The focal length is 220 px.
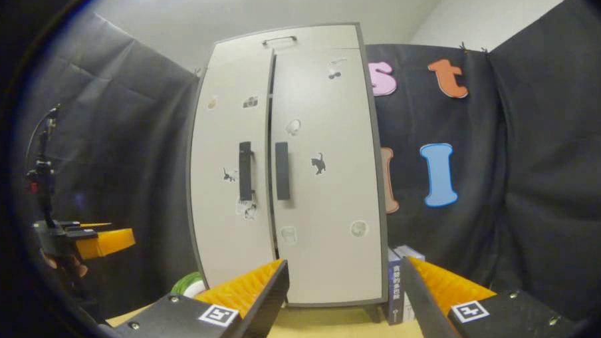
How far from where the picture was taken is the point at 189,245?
0.766 meters

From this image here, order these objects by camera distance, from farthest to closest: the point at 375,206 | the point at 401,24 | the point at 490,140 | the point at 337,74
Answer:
1. the point at 401,24
2. the point at 490,140
3. the point at 337,74
4. the point at 375,206

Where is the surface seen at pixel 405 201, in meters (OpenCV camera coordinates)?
(0.445, 0.161, 0.818)

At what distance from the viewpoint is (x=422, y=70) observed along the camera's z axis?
87.5 cm

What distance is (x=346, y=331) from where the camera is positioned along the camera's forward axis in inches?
16.55

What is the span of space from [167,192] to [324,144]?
711mm

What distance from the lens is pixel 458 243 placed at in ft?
2.424

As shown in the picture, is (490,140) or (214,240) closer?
(214,240)

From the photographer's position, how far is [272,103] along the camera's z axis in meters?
0.539

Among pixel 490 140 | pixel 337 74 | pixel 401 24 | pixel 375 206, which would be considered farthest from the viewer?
pixel 401 24

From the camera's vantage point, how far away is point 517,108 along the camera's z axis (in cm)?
60.3

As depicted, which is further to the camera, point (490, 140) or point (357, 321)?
point (490, 140)

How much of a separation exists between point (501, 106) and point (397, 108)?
2.090ft

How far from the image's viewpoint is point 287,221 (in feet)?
1.593

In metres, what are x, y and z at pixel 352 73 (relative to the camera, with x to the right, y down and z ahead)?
(0.132, -0.300, 0.519)

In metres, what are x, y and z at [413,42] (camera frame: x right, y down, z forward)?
(1.407, -1.981, 2.086)

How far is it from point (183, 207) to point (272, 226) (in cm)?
52.2

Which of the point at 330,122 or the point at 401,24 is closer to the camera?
the point at 330,122

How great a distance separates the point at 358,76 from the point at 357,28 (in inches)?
10.82

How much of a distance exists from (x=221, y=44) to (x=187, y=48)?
2.211 m

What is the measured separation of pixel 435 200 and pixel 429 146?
27.8 centimetres

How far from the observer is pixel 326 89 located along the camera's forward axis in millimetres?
523

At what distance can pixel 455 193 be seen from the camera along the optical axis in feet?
2.493
